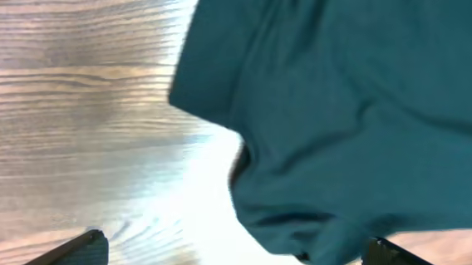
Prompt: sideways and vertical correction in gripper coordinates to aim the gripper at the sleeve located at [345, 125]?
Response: Right: 120 mm / down: 33 mm

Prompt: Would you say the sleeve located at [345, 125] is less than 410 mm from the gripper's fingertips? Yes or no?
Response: Yes

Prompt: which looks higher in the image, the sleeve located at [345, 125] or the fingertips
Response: The sleeve located at [345, 125]

